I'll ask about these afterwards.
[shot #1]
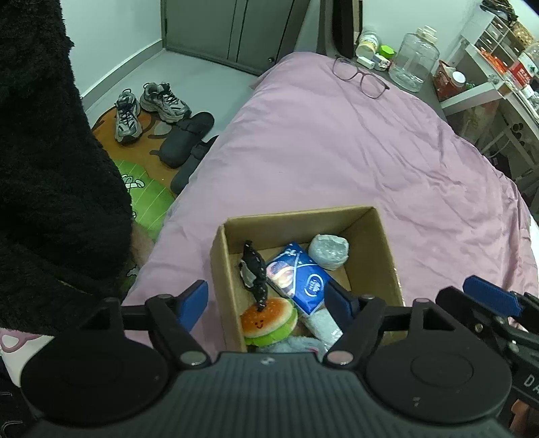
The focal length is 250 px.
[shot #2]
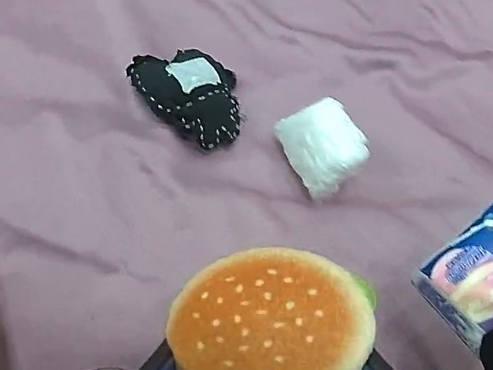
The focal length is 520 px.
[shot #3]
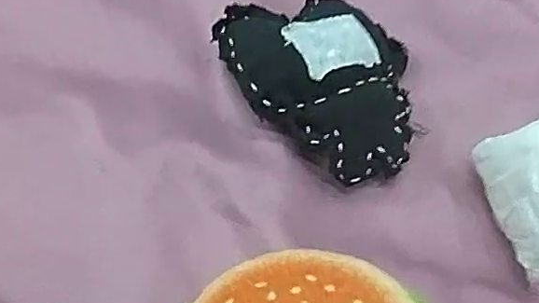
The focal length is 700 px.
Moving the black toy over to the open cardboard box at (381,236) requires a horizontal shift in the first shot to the right.
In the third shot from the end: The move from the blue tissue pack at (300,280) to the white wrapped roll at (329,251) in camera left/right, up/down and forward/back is 3.1 cm to the right, 3.0 cm up and 0.1 cm forward.
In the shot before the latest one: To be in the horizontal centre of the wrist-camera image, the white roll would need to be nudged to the left.
